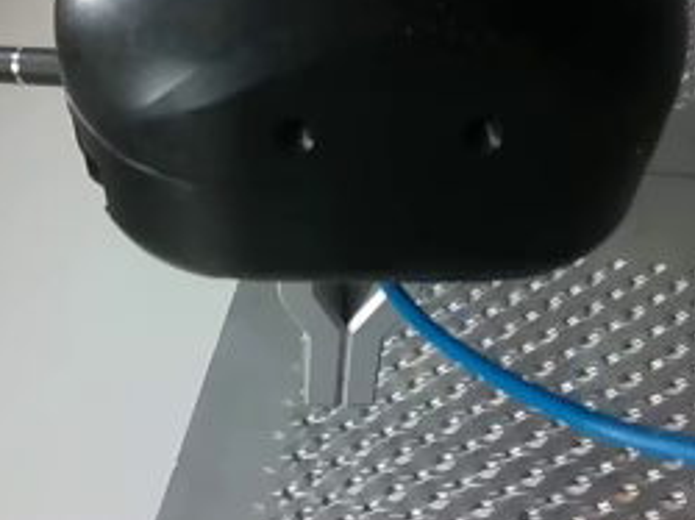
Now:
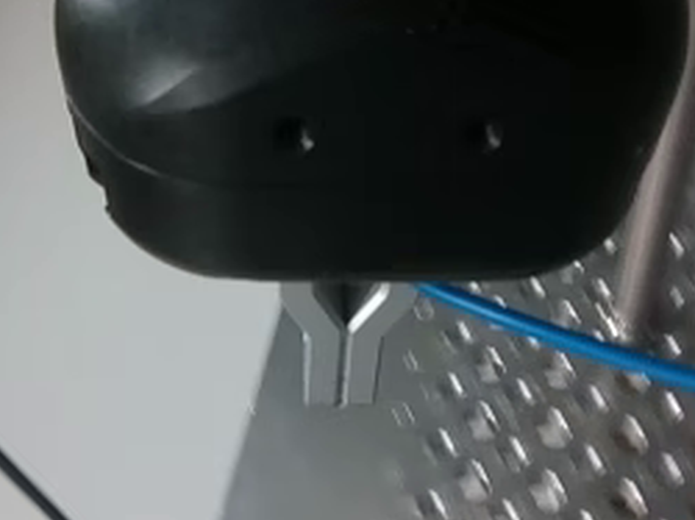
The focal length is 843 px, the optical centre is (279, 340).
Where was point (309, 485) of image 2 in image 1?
out of view
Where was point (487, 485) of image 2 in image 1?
out of view
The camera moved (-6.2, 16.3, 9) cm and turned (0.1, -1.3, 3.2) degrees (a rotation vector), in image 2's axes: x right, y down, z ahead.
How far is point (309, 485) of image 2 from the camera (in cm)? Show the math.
Same point in image 1: out of view, so can't triangulate
Depth ≈ 25.2 cm
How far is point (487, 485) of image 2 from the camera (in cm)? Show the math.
Same point in image 1: out of view, so can't triangulate
Depth ≈ 24.0 cm
